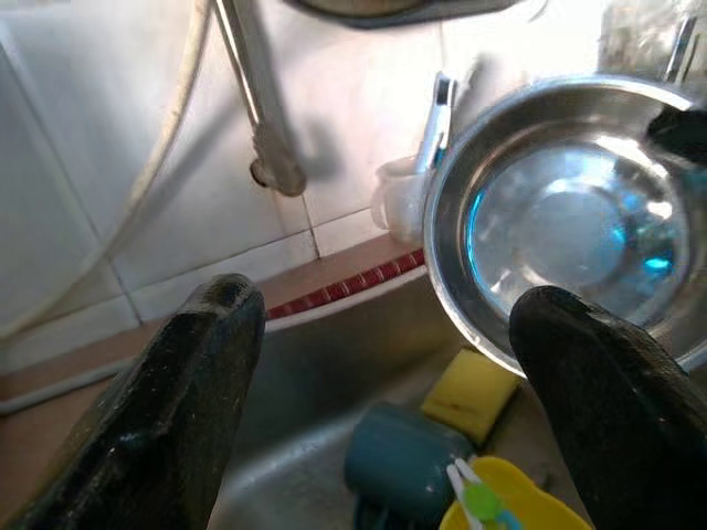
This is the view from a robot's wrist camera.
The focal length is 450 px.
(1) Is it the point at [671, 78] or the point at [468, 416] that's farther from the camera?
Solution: The point at [671, 78].
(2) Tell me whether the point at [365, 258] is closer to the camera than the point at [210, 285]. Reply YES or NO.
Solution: NO.
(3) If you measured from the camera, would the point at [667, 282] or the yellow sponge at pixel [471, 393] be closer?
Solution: The point at [667, 282].
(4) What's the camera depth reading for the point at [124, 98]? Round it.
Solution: 36 cm.
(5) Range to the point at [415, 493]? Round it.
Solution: 33 cm.
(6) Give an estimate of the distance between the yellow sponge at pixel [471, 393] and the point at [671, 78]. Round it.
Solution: 44 cm.
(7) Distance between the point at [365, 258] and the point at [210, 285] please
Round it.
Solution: 38 cm.
